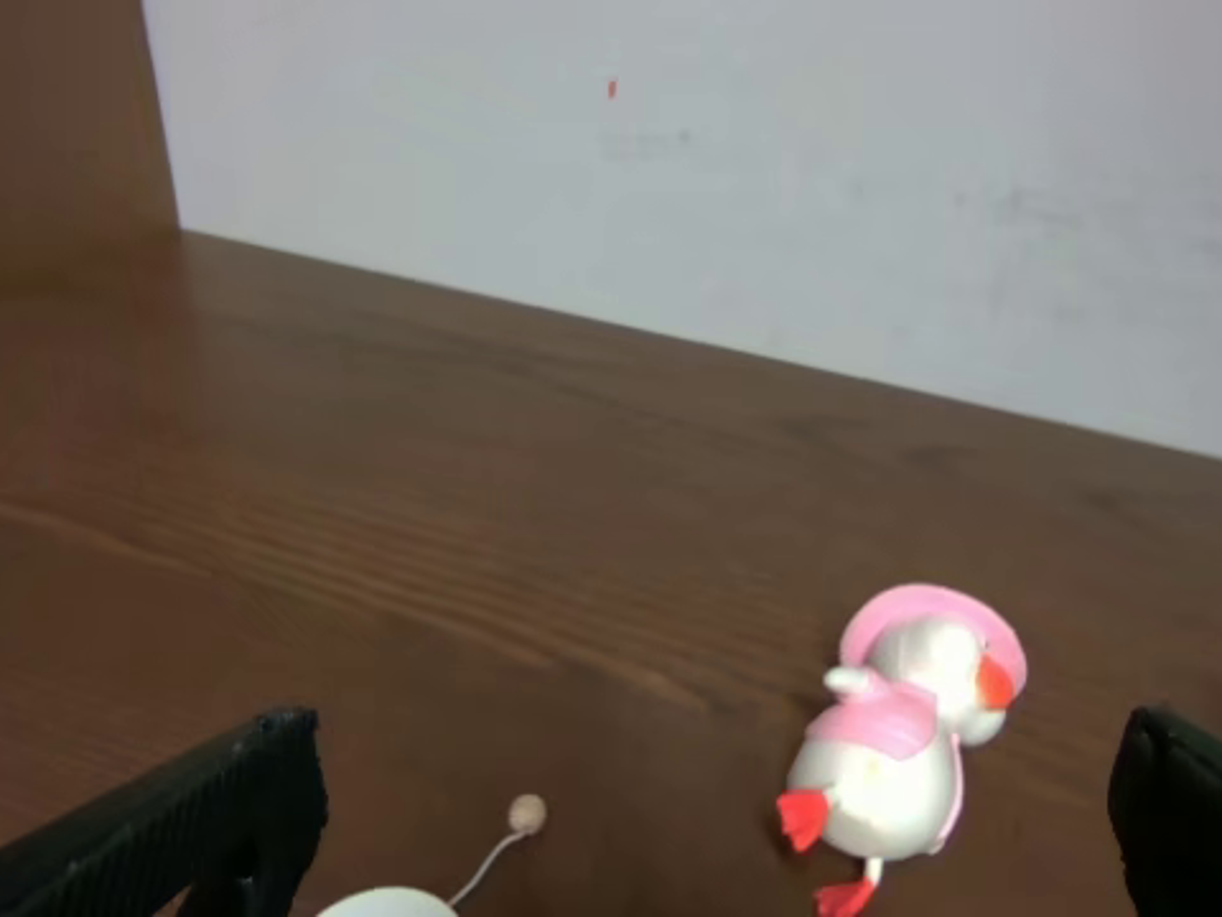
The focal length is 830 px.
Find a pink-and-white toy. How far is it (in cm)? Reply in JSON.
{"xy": [930, 676], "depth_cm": 29.0}
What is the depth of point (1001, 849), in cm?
28.9
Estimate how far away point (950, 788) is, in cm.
26.1
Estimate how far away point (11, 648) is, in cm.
29.6
